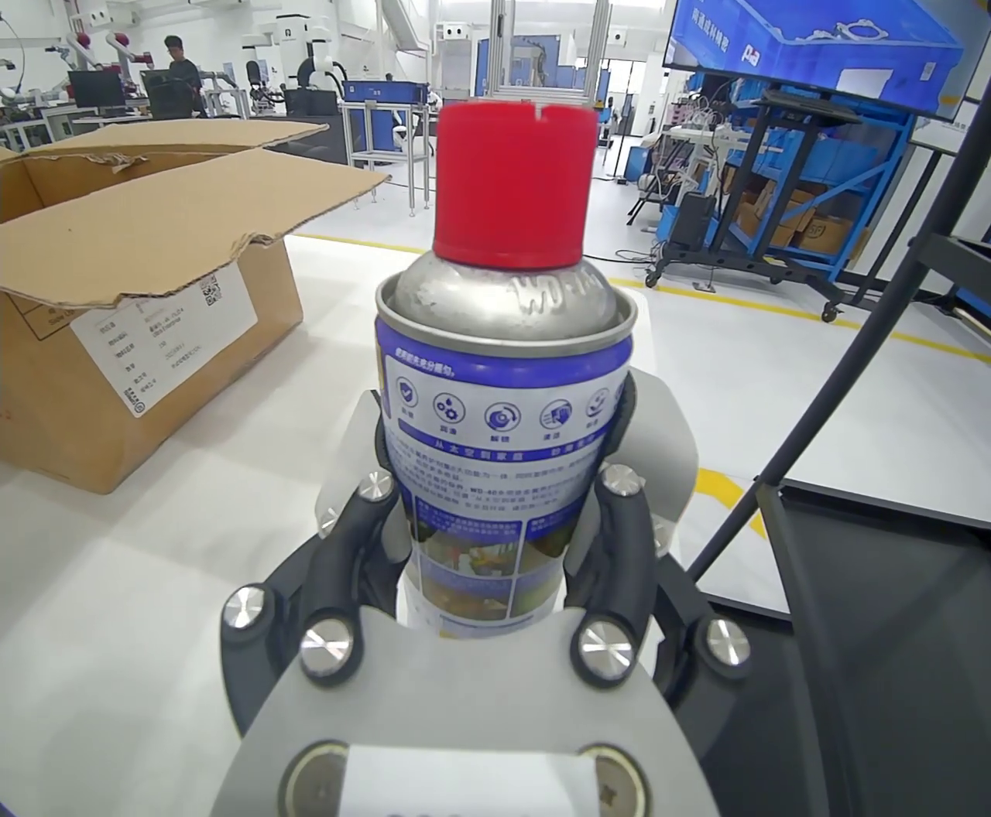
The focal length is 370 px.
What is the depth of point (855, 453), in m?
1.189
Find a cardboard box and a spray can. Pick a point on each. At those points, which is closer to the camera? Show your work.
Cardboard box: at (145, 276), depth ≈ 12.7 cm
Spray can: at (504, 339), depth ≈ 6.9 cm
Comparison: 6.9 < 12.7
Answer: spray can
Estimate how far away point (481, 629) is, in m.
0.118
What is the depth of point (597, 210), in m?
3.528
